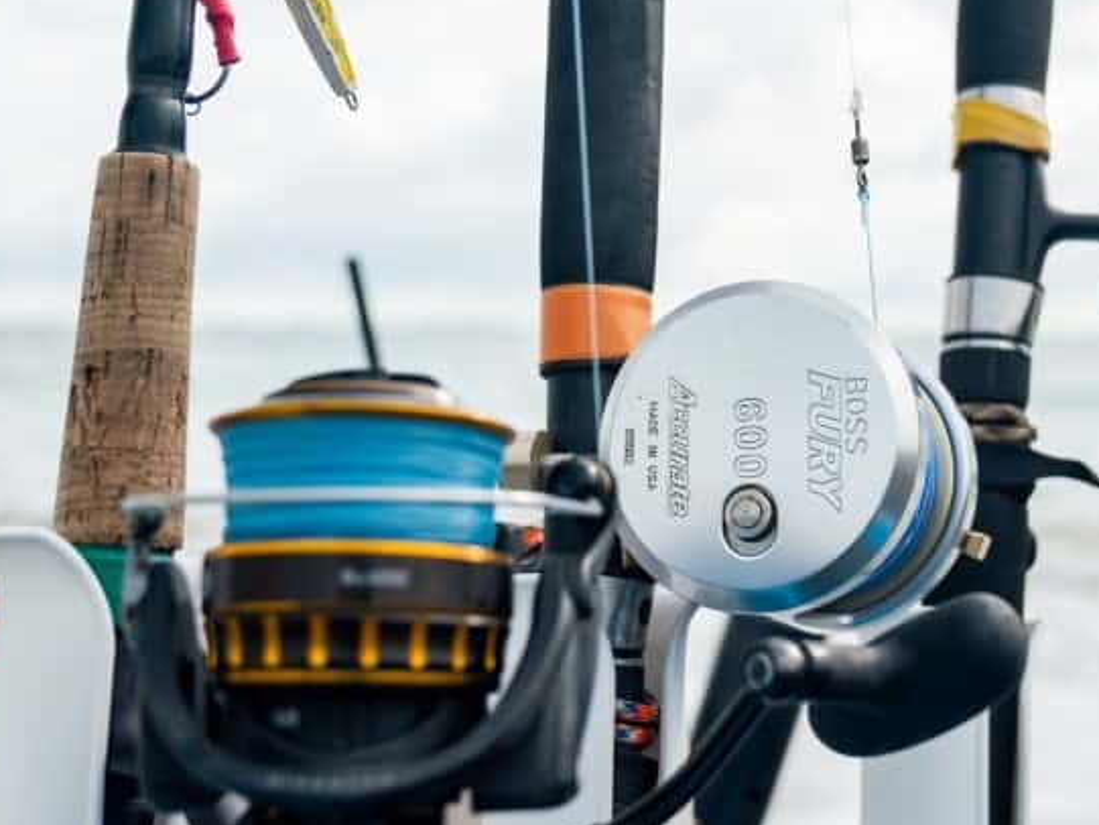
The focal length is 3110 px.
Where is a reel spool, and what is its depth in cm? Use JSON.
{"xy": [358, 569], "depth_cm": 68.9}
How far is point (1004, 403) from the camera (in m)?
1.011
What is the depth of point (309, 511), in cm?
69.8
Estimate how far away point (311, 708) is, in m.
0.692
